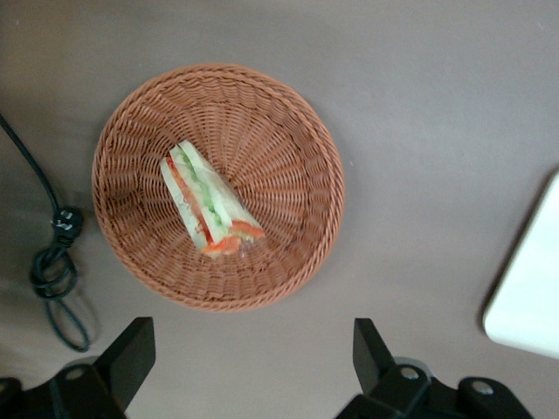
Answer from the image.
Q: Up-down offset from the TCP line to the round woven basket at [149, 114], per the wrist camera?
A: According to the wrist camera, the round woven basket at [149, 114] sits relative to the claw's center line at 12.7cm up.
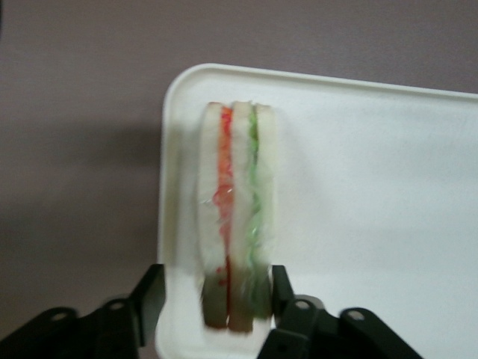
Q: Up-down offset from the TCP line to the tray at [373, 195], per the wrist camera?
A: According to the wrist camera, the tray at [373, 195] sits relative to the claw's center line at 2.9cm up.
